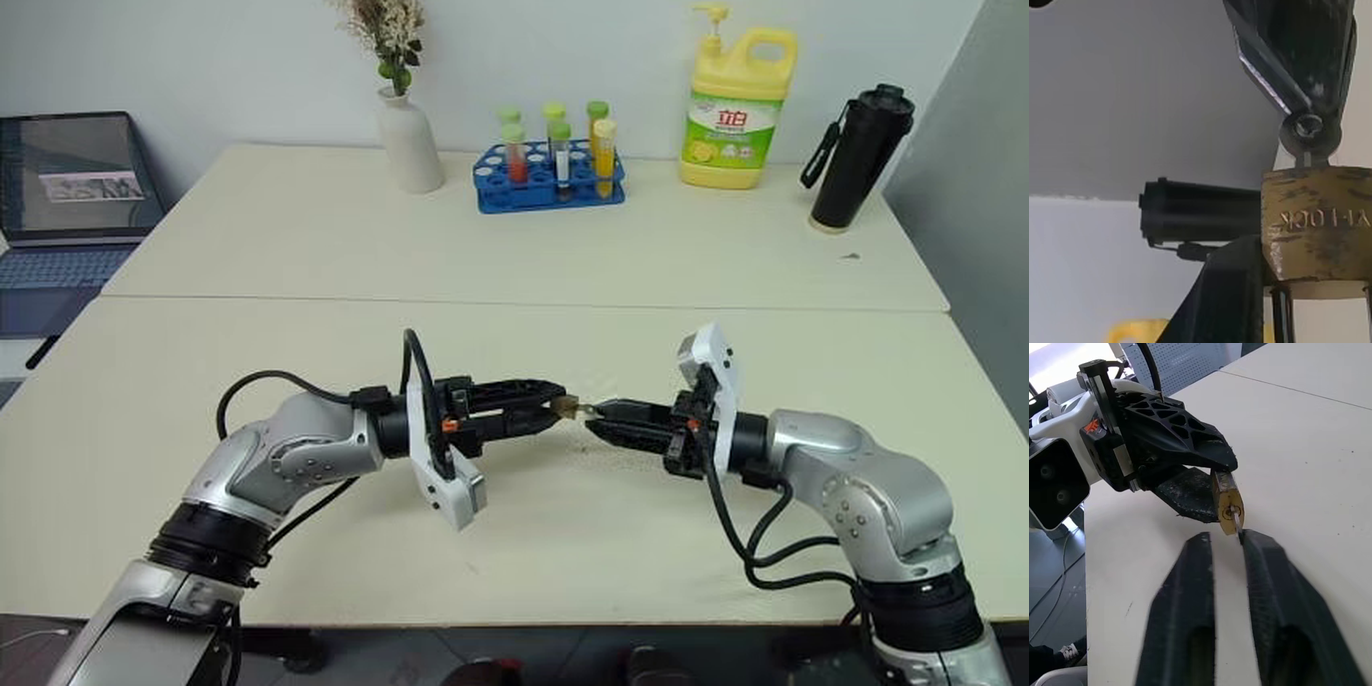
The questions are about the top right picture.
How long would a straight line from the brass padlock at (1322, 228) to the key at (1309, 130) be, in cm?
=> Best guess: 2.1 centimeters.
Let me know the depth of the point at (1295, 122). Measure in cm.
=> The camera is 10.4 centimeters from the point at (1295, 122).
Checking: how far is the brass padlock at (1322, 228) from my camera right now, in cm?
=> 9.3 centimeters, roughly.
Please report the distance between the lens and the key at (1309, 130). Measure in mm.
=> It's about 103 millimeters away.
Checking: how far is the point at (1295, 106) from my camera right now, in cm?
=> I'd estimate 10.2 centimeters.
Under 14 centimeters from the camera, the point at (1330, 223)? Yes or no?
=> yes
